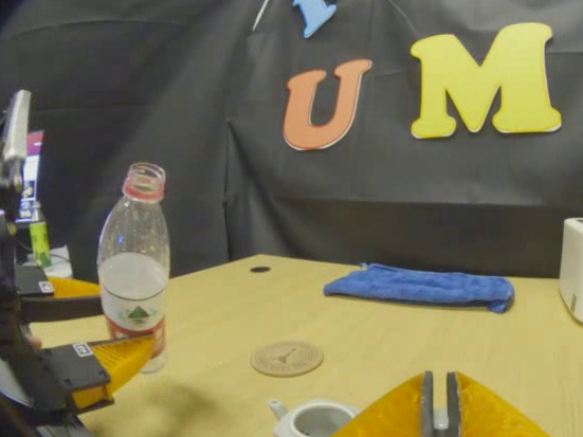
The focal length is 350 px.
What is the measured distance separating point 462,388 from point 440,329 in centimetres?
37.4

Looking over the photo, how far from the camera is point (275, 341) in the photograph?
473 millimetres

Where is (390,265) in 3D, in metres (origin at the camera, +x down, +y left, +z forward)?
(0.131, -0.242, 0.797)

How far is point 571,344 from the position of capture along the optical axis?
0.293 metres

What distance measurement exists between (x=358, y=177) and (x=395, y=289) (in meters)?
0.382

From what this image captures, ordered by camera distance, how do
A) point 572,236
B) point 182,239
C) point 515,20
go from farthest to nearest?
point 182,239, point 515,20, point 572,236

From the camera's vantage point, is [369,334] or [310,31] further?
[310,31]

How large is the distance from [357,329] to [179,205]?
2.839 feet

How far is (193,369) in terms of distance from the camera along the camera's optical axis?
39.8cm

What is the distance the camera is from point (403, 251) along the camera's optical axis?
0.769 m

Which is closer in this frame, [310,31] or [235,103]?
[310,31]

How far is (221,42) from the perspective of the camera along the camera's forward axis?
1211 mm

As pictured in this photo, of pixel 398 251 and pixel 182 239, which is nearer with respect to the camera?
pixel 398 251

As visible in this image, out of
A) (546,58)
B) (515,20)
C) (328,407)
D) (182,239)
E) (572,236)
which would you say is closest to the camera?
(328,407)

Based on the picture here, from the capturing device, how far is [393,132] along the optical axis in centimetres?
78.5

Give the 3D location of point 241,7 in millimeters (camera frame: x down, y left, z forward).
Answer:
(-1009, 354, 1232)

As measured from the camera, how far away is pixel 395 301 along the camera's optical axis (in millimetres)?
584

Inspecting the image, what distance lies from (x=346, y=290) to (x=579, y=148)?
0.564 meters

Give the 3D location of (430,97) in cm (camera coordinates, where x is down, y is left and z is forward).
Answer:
(-33.2, -30.4, 71.0)

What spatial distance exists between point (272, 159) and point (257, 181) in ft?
0.343

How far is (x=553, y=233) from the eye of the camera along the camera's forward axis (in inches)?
20.22

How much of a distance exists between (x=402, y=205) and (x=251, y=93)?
0.779 metres

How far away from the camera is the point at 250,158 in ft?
3.782
